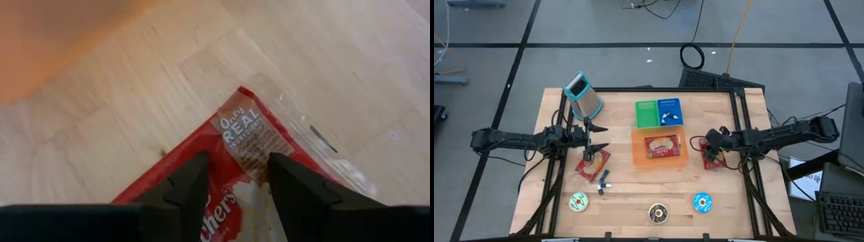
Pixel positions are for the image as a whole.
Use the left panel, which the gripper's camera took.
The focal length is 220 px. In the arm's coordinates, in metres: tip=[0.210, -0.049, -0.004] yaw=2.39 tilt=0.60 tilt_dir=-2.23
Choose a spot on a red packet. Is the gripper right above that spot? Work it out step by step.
Red packet: pixel (252, 149)
Going straight down, the gripper lands at: (237, 158)
Gap right in the picture: about 0.008 m
Gap up in the picture: about 0.005 m
Picture right, in the arm's axes = (cos(yaw), sin(yaw)) = (cos(2.39), sin(2.39)) = (-0.731, 0.683)
Picture up, in the arm's axes = (-sin(yaw), cos(yaw)) = (-0.683, -0.731)
Move = gap right * picture right + gap up * picture up = 0.008 * (-0.731, 0.683) + 0.005 * (-0.683, -0.731) = (-0.009, 0.002) m
Goal = tip + move = (0.210, -0.049) + (-0.009, 0.002) = (0.201, -0.047) m
Length of the move = sqrt((-0.009)^2 + 0.002^2) = 0.009 m
Lined up (within 0.02 m)? 0.009 < 0.02, so yes
